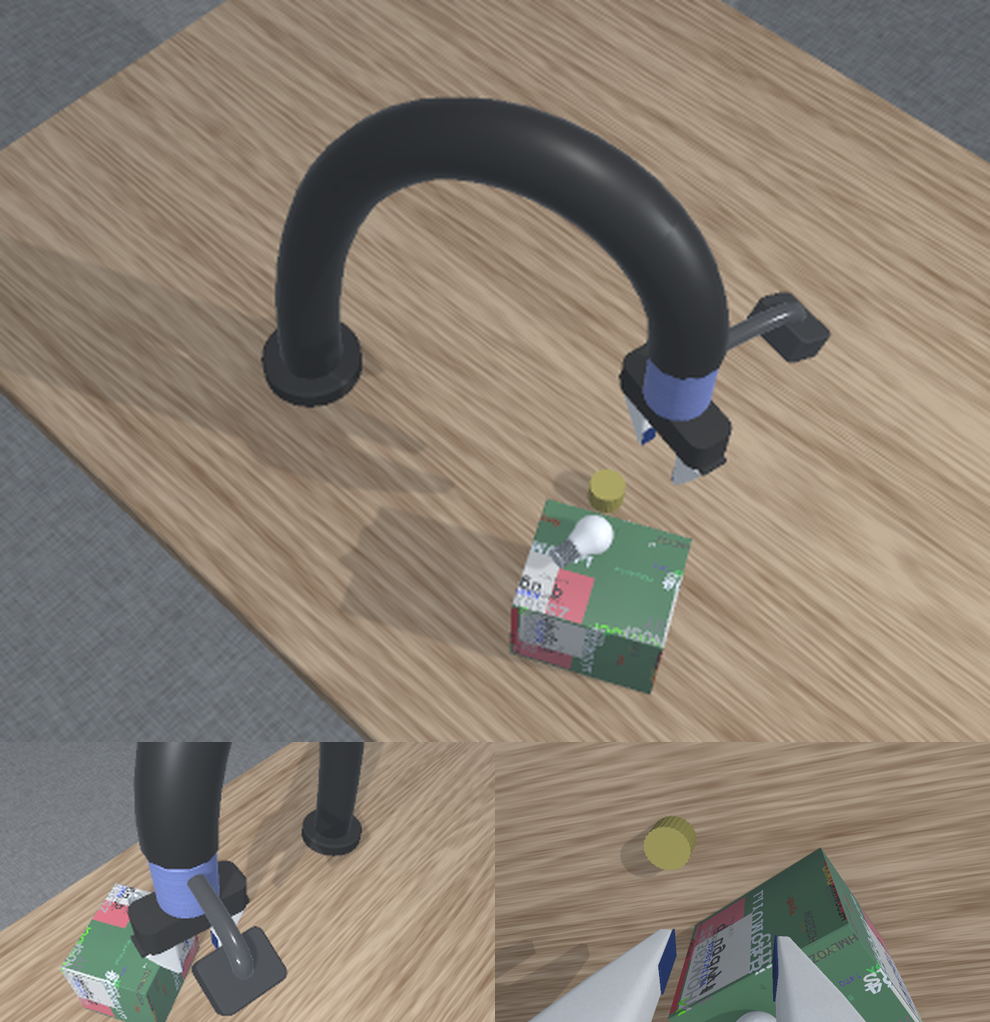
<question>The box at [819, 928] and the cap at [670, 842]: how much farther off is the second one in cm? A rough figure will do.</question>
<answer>It's 5 centimetres deeper.</answer>
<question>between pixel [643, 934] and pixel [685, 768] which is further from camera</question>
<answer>Pixel [643, 934], I'd say.</answer>
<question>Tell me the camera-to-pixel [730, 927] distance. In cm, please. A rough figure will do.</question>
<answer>Around 24 centimetres.</answer>
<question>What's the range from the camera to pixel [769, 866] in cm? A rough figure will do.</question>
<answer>That's 26 centimetres.</answer>
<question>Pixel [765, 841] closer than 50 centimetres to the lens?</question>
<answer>yes</answer>
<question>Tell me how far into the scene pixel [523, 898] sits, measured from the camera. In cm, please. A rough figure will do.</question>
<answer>Estimated at 28 centimetres.</answer>
